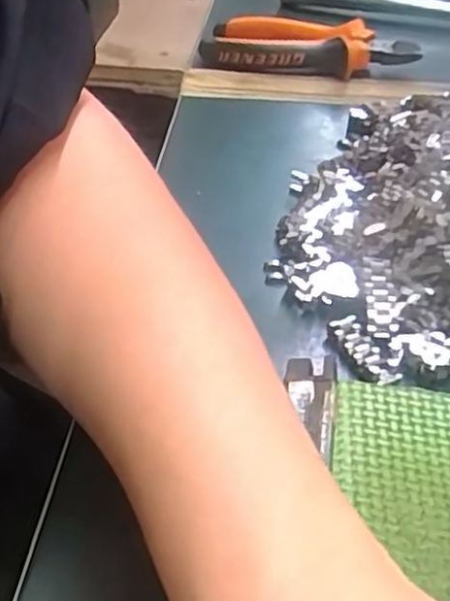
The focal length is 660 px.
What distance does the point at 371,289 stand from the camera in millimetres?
302

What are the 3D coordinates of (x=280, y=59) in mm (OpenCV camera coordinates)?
(39, -171, 471)

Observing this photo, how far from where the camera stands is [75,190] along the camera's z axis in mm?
211

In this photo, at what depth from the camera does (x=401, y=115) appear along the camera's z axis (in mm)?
408

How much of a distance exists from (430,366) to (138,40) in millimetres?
407

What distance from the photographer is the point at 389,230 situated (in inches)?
12.19

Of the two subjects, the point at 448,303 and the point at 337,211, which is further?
the point at 337,211

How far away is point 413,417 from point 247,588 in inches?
5.55

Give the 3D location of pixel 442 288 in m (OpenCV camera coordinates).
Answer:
(0.093, -0.005, 0.295)

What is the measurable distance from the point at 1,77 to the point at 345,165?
223 millimetres

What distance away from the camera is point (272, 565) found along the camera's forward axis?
0.464ft

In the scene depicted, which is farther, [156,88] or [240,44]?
[156,88]

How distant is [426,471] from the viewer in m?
0.245

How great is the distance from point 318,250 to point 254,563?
0.198 meters

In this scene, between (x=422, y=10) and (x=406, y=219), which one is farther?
(x=422, y=10)

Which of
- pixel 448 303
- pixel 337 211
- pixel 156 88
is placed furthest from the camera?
pixel 156 88

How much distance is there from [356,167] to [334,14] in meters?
0.255

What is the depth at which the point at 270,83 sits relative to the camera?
47.5 centimetres

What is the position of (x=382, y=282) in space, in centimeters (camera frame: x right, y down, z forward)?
(7.0, -0.8, 30.1)

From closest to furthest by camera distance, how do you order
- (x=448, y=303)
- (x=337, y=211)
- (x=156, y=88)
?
(x=448, y=303)
(x=337, y=211)
(x=156, y=88)

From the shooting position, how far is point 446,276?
293 mm

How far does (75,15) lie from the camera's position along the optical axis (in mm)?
231

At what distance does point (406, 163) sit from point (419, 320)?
102 mm
